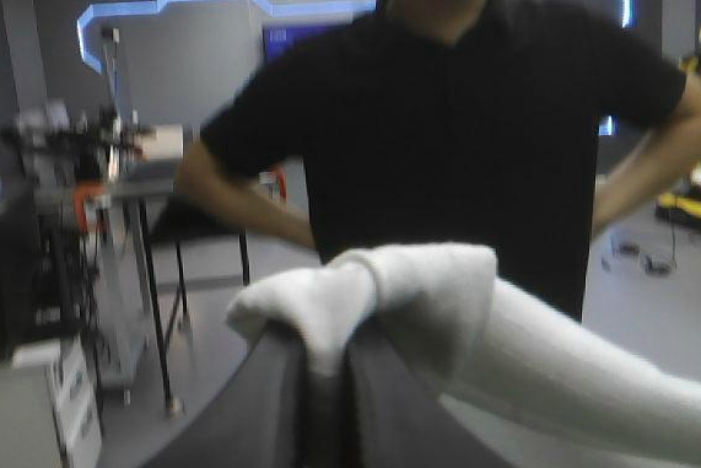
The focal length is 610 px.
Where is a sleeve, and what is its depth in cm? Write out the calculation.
Pixel: (639, 87)
Endpoints: (598, 104), (644, 43)
Apparent size = √((644 − 598)² + (104 − 43)²) = 76 px
True size ≈ 9.2 cm
Distance from the camera = focal length × true size / apparent size = 610 × 9.2 / 76 = 73.8 cm
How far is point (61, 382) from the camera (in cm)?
187.9
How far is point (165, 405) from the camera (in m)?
2.58
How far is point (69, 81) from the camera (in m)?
4.36
